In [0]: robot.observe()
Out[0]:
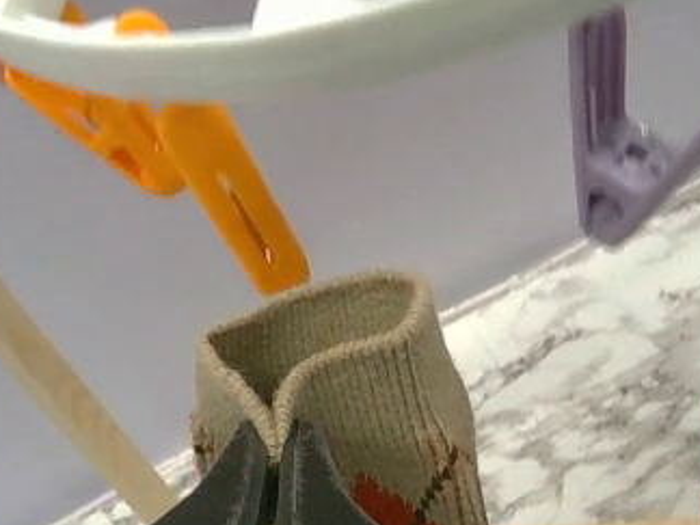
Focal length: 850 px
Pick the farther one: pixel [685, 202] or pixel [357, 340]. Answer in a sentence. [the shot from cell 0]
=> The more distant is pixel [685, 202].
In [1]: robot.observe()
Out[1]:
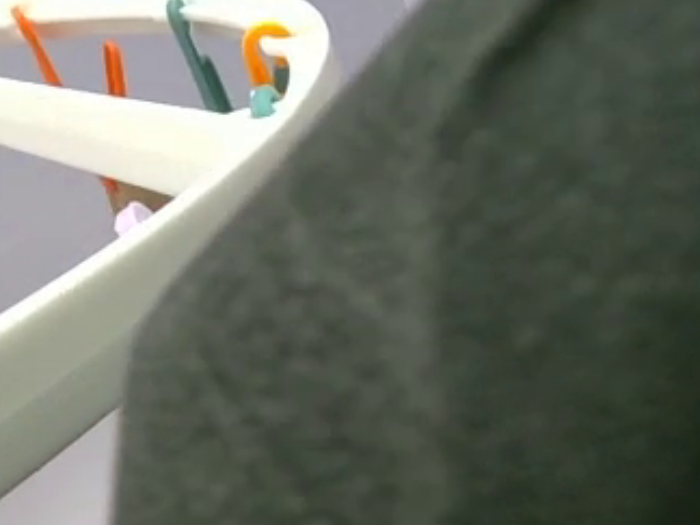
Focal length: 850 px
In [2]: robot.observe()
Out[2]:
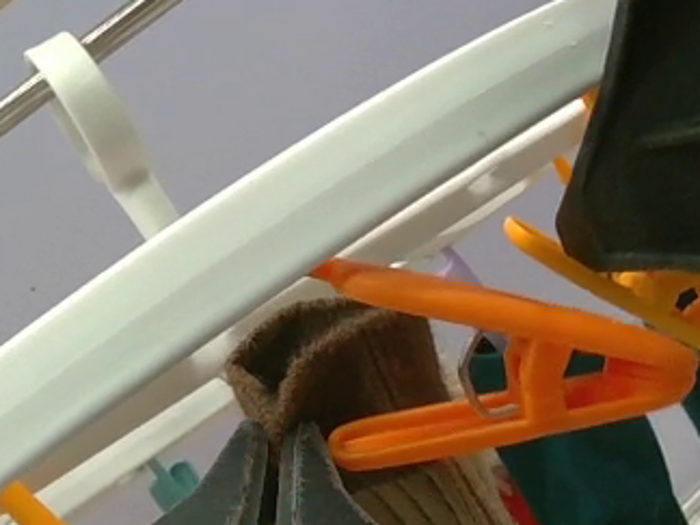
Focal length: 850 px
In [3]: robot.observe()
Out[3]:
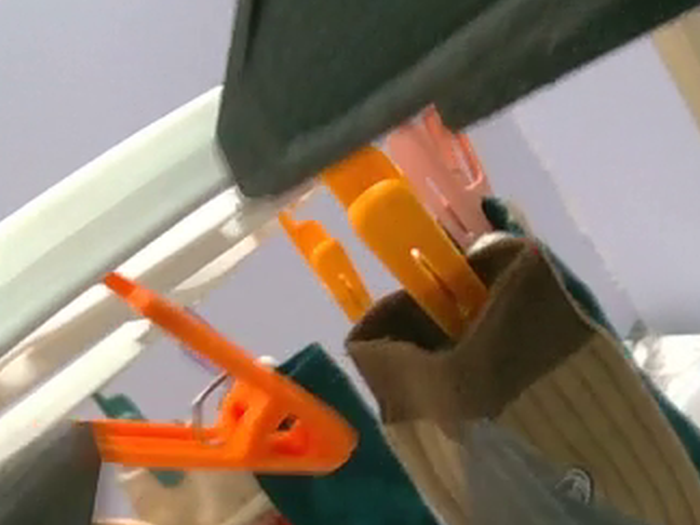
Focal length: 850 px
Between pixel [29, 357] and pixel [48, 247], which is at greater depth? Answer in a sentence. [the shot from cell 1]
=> The more distant is pixel [48, 247].
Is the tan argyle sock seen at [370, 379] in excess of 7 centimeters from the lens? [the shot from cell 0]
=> Yes
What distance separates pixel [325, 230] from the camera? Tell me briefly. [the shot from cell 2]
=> Approximately 12.1 centimeters.
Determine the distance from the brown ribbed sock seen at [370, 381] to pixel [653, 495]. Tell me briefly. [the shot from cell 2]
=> Just about 17.5 centimeters.
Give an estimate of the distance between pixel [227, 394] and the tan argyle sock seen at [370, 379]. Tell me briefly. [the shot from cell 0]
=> 2.5 centimeters
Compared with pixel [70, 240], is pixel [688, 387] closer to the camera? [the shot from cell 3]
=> No
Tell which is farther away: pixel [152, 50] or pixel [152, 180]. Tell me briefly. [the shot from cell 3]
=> Pixel [152, 50].
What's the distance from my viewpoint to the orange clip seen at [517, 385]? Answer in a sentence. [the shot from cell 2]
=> The orange clip seen at [517, 385] sits about 14.4 centimeters away.
